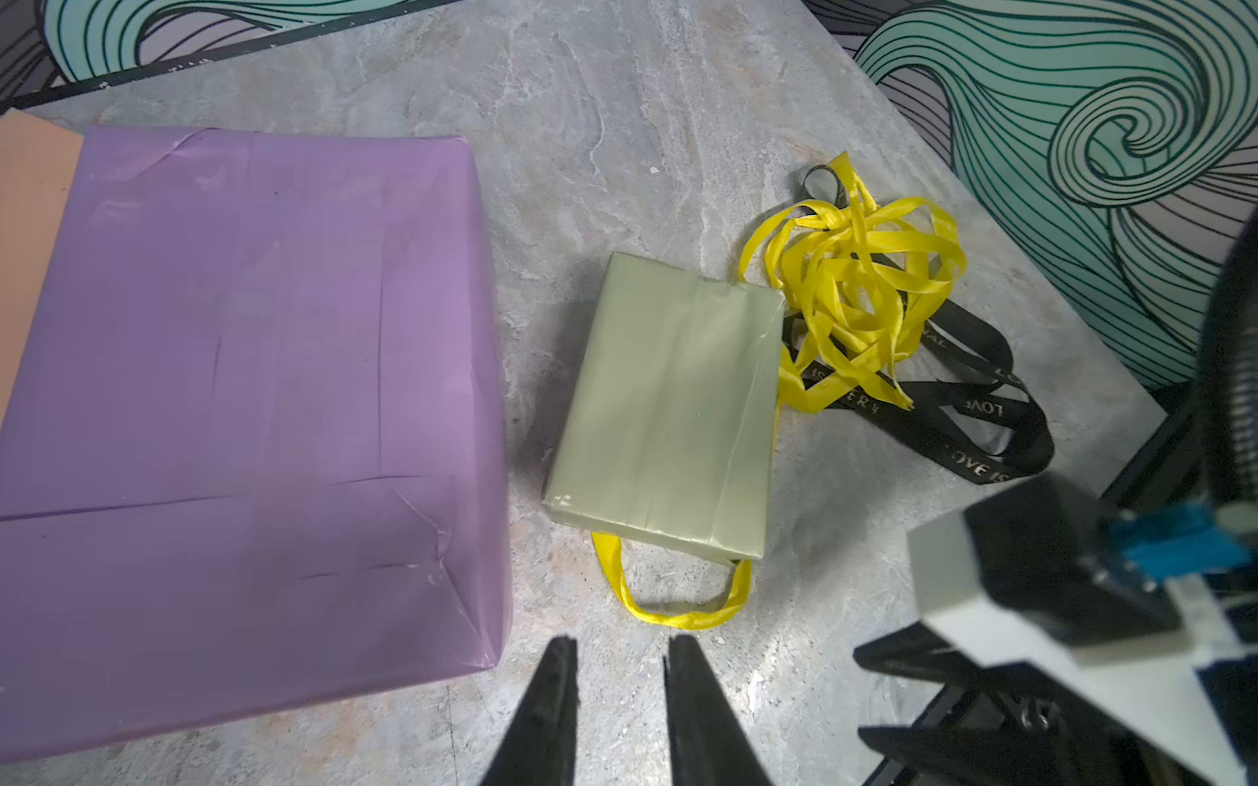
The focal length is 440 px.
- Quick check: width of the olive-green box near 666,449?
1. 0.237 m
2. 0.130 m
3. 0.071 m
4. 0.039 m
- 2
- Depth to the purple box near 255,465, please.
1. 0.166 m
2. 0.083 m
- 1
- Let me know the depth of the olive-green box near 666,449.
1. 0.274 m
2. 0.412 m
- 1
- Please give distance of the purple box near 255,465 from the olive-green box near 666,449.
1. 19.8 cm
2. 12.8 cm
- 1
